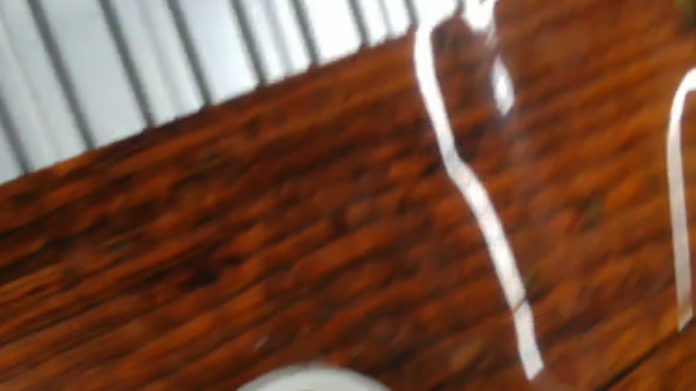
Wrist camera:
I want to know how far the point at (399, 43) is from the camera.
[A] 58 centimeters [B] 17 centimeters [C] 9 centimeters [D] 31 centimeters
A
Quick check: how far is the point at (635, 227) from the point at (353, 212)?
[A] 24 centimeters [B] 14 centimeters
A
Which object has the greater depth, the point at (635, 227) or the point at (353, 212)?
[A] the point at (635, 227) [B] the point at (353, 212)
A
